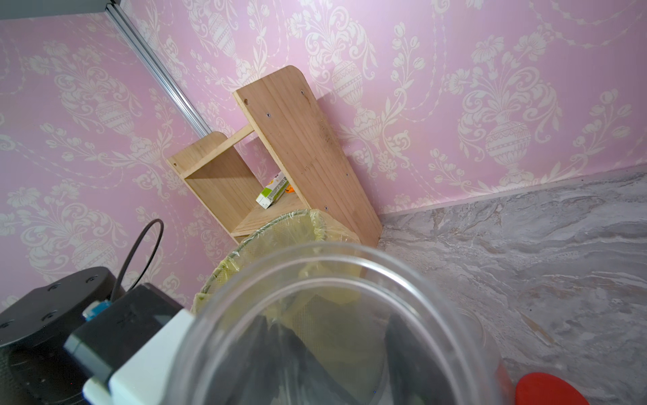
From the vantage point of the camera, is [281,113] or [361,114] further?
[361,114]

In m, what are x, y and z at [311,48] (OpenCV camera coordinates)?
(-0.031, -0.350, 0.565)

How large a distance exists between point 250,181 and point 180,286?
0.40m

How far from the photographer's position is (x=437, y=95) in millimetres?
512

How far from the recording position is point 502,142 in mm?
514

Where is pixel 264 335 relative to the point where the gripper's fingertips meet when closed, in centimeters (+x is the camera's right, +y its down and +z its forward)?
(-2.4, -0.1, -0.6)

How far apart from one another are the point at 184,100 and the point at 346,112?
631 mm

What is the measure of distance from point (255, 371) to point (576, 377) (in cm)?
41.2

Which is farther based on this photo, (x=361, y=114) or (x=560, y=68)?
(x=361, y=114)

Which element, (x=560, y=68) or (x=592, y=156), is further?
(x=592, y=156)

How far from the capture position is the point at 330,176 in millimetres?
540

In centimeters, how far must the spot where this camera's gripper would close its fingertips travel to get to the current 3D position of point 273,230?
35.5

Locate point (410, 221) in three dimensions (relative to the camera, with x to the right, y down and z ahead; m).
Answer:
(0.249, 0.060, 0.652)

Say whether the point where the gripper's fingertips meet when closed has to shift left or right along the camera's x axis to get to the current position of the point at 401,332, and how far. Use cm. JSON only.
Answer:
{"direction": "right", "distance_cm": 2.7}

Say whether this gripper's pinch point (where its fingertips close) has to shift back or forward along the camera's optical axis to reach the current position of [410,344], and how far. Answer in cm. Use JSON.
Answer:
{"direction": "back", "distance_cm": 1.9}

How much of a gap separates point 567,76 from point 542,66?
46 millimetres

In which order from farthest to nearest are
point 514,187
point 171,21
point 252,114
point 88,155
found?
1. point 171,21
2. point 88,155
3. point 514,187
4. point 252,114

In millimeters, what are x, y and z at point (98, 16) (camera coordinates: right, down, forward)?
(-708, -532, 710)

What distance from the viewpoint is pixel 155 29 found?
72.9 cm

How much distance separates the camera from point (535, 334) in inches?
12.80

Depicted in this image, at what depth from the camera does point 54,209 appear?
0.57 meters

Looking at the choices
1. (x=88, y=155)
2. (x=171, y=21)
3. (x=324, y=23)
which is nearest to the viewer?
(x=324, y=23)

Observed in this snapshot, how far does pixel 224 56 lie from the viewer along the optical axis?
680mm

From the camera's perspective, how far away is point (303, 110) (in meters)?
0.50

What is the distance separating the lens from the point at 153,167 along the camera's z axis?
75.0cm

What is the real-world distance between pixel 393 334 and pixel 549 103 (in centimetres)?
59.2

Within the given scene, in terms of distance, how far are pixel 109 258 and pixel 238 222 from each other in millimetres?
345
